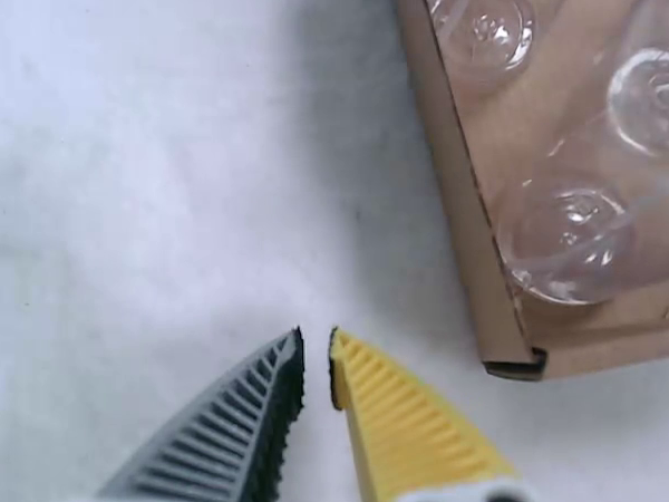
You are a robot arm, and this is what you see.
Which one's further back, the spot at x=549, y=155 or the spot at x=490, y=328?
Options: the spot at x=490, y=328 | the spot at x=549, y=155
the spot at x=549, y=155
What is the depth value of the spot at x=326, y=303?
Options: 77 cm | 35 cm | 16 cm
16 cm
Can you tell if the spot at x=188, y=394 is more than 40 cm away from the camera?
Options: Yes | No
No
